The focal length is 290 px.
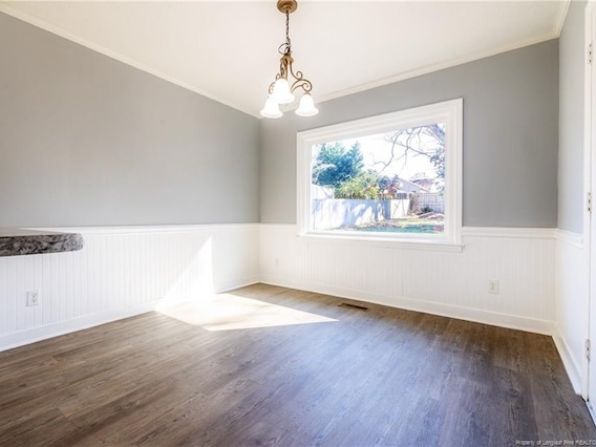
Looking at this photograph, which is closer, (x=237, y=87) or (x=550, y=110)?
(x=550, y=110)

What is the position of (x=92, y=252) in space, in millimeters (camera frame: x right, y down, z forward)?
(-1907, 268, 2682)

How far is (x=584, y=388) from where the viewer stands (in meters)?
1.68

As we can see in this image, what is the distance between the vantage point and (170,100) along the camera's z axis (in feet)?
10.9

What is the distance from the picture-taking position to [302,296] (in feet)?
12.3

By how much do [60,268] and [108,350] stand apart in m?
0.88

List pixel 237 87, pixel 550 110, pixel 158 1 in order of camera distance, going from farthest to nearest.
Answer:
1. pixel 237 87
2. pixel 550 110
3. pixel 158 1

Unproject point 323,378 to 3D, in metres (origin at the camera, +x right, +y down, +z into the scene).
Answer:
(0.16, 1.00, 1.90)

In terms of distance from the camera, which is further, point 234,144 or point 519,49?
point 234,144

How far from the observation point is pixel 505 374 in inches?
76.4

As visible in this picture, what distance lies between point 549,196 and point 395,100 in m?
1.75

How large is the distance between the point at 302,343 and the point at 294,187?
7.57 ft

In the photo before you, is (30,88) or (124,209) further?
(124,209)

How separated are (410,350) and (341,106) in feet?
9.40

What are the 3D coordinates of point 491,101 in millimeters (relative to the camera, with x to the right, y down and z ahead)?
(1818, -1151, 2796)

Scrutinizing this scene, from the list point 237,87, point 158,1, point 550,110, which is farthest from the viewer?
point 237,87

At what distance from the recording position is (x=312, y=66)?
3.06 m

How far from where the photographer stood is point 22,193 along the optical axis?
2.30 m

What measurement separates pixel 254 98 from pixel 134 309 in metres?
2.91

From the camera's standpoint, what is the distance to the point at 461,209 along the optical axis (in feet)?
9.71

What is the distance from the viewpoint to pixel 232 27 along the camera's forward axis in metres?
2.43

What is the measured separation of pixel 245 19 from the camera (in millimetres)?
2318

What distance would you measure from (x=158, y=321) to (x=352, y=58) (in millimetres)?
3217
